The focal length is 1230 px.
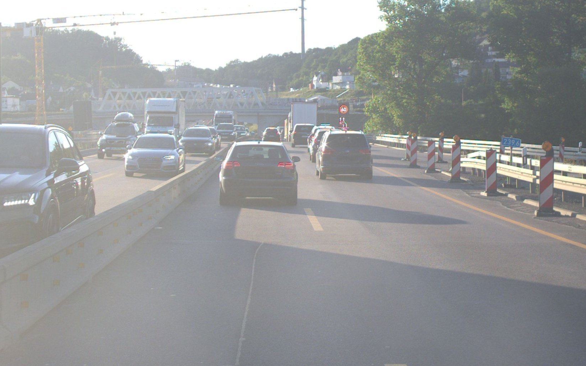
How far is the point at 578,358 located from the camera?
8.82 metres

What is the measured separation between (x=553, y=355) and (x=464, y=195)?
23015mm

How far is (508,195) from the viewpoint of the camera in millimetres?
31638

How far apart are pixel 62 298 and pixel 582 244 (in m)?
9.71

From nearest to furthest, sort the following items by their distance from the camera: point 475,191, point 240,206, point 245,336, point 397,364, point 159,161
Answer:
point 397,364 → point 245,336 → point 240,206 → point 475,191 → point 159,161

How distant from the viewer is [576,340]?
9622mm

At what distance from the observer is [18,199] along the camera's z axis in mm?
13727

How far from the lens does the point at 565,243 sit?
59.9 feet

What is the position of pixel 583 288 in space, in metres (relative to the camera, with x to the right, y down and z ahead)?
(3.06, 1.11, 12.98)

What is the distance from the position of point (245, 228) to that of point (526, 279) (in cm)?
779

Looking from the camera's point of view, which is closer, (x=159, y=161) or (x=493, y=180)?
(x=493, y=180)

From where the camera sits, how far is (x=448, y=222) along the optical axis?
22.3 metres

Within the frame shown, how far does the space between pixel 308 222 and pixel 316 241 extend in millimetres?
3596

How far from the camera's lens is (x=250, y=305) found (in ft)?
37.6

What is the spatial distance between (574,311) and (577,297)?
3.56 feet

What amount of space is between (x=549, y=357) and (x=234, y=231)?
38.2 feet

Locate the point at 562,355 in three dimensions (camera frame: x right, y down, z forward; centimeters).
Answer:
(196, 125, 896)

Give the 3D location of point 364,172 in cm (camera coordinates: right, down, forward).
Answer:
(233, -35, 3987)

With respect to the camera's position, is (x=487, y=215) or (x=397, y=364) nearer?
(x=397, y=364)

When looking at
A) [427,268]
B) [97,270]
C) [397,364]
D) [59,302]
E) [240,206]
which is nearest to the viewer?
[397,364]

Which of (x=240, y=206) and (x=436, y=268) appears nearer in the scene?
(x=436, y=268)

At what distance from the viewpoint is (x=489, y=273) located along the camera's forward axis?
561 inches

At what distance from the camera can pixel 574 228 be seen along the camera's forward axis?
70.2 ft
